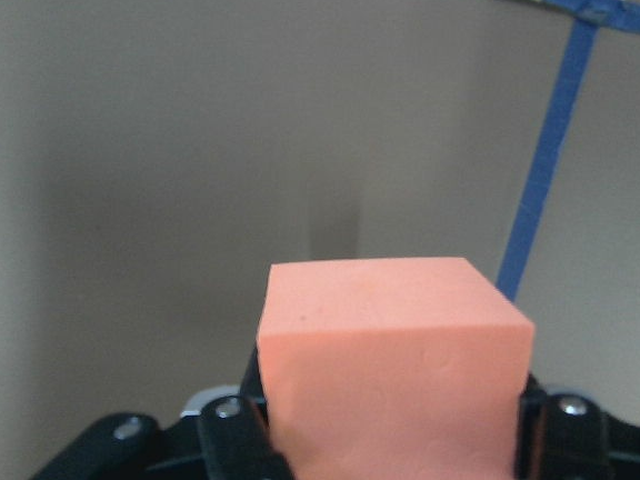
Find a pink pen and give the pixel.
no pink pen visible
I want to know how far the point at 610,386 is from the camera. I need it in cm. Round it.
22
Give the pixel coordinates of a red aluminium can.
no red aluminium can in view
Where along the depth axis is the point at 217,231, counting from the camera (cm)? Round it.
19
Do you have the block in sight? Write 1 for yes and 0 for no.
1
